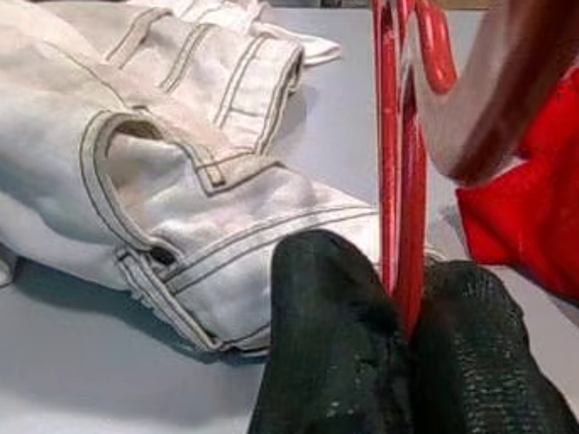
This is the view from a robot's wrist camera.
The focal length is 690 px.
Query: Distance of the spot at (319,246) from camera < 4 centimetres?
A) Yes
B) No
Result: B)
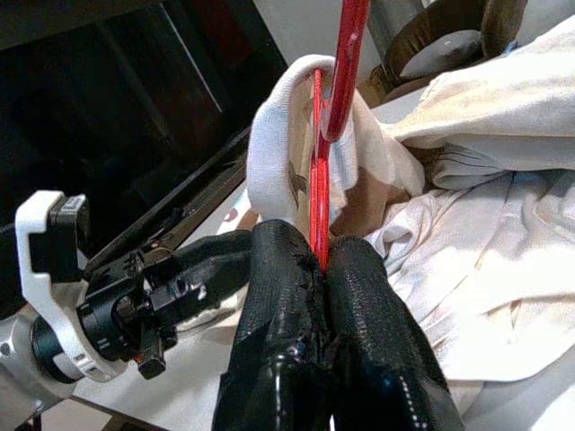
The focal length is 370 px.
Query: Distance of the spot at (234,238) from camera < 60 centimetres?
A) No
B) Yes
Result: B)
